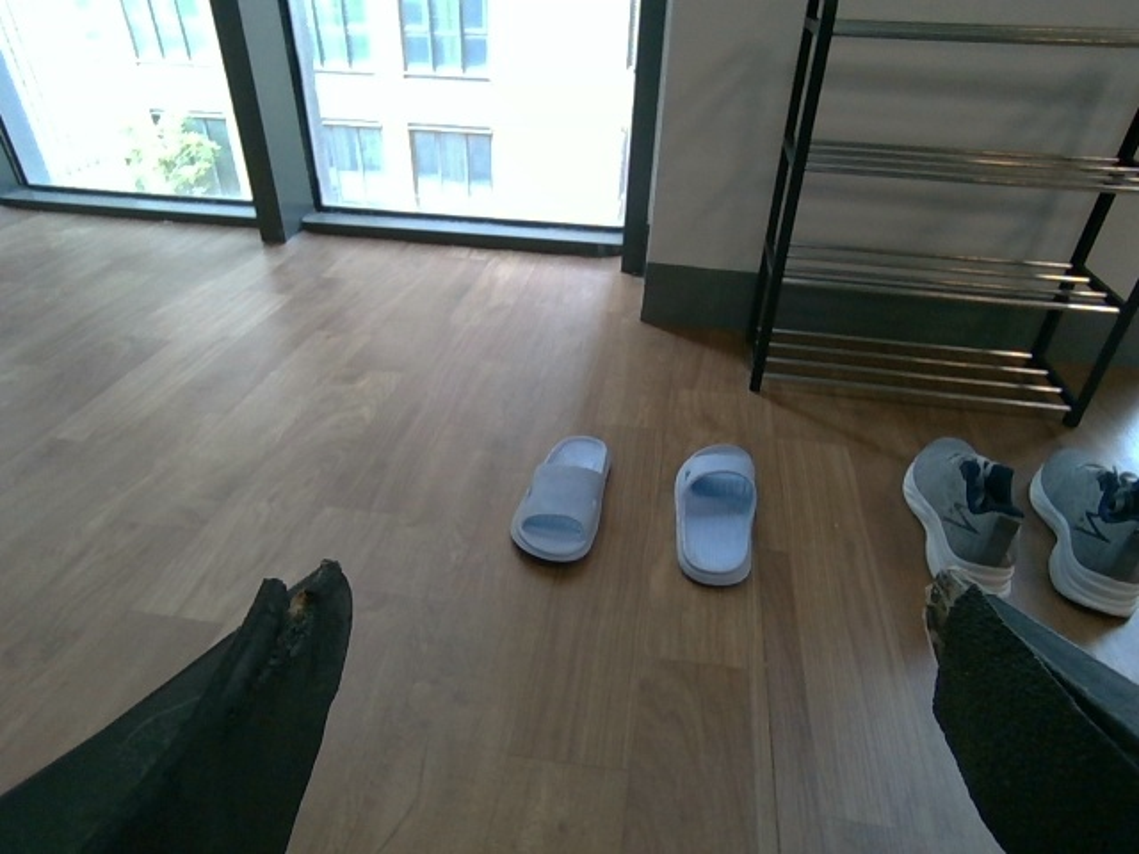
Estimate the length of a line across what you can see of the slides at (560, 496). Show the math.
Physical span ~ 8.7 cm
Endpoints: (529, 489), (600, 506)
Span in the image = sqrt((600 - 529)**2 + (506 - 489)**2) = 73 px
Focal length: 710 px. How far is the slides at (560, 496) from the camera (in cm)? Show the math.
Depth = focal length * physical span / span in the image = 710 * 8.7 / 73 = 84.6 cm
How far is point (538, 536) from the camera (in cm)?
80.0
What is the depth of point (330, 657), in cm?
9.2
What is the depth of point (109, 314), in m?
1.378
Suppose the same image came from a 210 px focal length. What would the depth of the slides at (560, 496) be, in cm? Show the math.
Depth = focal length * physical span / span in the image = 210 * 8.7 / 73 = 25.0 cm
